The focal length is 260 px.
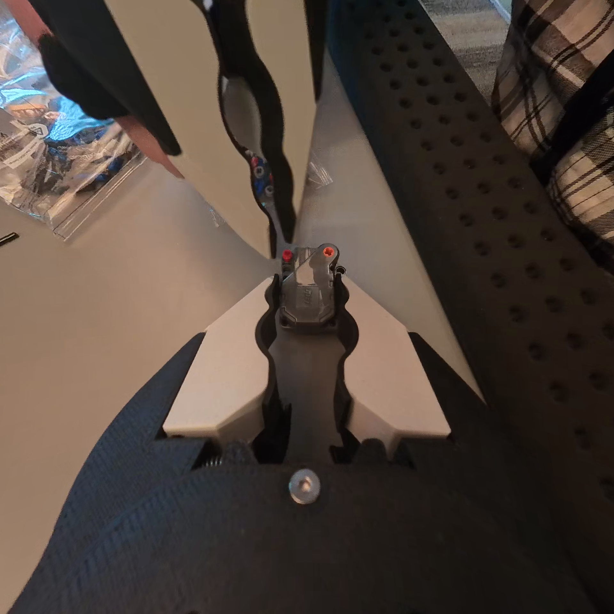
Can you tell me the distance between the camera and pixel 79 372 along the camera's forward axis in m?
0.147

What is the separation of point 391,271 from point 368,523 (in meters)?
0.152

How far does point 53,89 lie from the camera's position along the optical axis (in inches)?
8.19

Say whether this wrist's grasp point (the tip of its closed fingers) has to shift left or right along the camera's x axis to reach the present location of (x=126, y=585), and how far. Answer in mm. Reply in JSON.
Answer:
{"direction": "left", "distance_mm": 27}

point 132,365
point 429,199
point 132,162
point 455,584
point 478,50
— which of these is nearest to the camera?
point 455,584

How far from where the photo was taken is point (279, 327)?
0.160 meters

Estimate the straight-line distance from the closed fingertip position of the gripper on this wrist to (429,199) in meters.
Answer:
0.103

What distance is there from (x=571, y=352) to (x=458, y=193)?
0.377 feet

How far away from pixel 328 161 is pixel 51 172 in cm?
19.9

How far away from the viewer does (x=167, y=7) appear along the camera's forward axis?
0.072 m

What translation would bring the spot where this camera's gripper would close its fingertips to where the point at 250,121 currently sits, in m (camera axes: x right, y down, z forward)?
(-0.028, -0.076, -0.025)

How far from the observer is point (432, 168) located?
181mm

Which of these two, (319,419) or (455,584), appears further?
(319,419)

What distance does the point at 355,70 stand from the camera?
21.8 cm

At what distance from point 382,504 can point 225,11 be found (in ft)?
0.486

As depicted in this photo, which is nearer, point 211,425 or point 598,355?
point 211,425

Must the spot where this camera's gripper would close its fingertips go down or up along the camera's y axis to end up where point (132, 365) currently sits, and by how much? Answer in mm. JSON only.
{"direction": "down", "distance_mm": 49}

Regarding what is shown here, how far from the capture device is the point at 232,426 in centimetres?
6.4

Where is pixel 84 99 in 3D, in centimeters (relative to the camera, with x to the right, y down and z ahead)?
(-7.6, -7.1, 8.8)

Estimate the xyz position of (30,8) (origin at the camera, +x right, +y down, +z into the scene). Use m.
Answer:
(-0.085, -0.092, 0.079)

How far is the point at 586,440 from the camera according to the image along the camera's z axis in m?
0.128

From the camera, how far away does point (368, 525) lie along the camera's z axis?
0.145 feet

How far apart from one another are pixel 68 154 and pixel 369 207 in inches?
8.66

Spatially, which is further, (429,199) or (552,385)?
(429,199)

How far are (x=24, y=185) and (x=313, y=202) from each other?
20.0 cm

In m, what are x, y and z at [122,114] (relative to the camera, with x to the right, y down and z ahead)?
(-0.067, -0.069, 0.093)

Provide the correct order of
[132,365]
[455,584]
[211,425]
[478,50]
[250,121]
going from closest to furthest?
[455,584] → [211,425] → [250,121] → [132,365] → [478,50]
